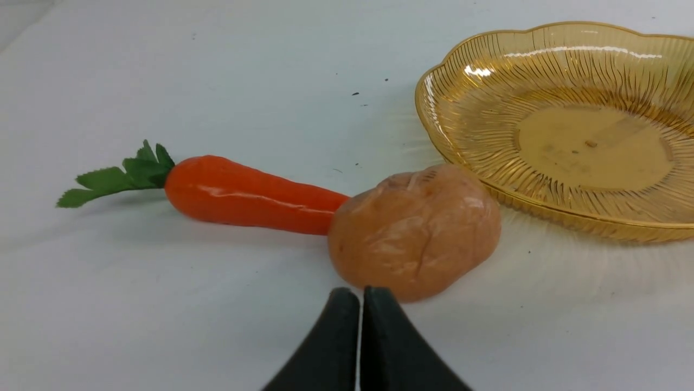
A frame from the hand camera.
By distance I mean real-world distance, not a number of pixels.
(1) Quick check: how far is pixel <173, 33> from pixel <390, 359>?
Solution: 53.6cm
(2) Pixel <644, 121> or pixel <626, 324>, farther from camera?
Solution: Pixel <644, 121>
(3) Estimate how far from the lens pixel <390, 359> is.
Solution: 8.3cm
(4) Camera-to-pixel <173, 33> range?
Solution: 53.5cm
